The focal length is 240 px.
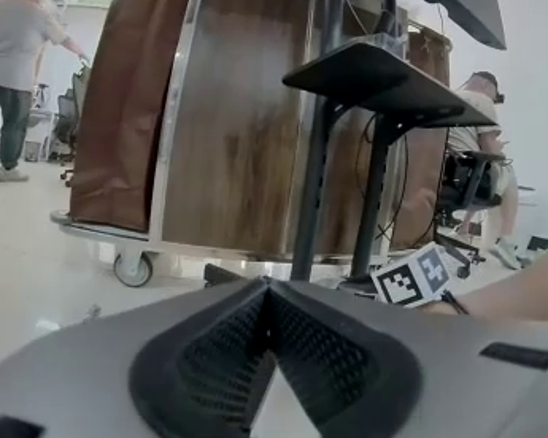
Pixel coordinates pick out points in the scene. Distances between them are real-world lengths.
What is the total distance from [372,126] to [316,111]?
0.291m

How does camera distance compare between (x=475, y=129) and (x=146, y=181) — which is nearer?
(x=146, y=181)

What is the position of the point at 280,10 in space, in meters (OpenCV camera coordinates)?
(0.026, -0.636, 0.557)

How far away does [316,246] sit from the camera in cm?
74.8

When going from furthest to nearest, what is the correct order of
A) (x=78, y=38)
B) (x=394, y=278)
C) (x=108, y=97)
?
(x=78, y=38), (x=108, y=97), (x=394, y=278)

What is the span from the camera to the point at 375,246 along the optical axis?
79.9 cm

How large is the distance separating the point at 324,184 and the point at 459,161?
3.589 feet

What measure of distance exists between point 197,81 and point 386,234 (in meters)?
0.781

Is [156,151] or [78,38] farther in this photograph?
[78,38]

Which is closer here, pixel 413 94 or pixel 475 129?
pixel 413 94

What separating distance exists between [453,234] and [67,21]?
6.288 meters

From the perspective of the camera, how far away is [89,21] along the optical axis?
2618 mm

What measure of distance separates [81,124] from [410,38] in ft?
3.925

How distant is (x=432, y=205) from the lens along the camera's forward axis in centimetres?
90.5

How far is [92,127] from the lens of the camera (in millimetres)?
555

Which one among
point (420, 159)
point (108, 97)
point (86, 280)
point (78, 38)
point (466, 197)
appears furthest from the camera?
point (78, 38)

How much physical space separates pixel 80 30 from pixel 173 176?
4.877 m

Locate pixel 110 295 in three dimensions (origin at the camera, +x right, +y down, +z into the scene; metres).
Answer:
(-0.478, 0.253, 0.643)

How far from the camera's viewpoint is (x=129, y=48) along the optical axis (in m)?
0.514

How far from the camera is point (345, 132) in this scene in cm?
68.8

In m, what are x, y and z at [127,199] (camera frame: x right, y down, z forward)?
(-0.428, -0.042, 0.639)

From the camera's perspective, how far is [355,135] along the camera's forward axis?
2.298ft

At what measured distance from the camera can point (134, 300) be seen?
2.150 ft
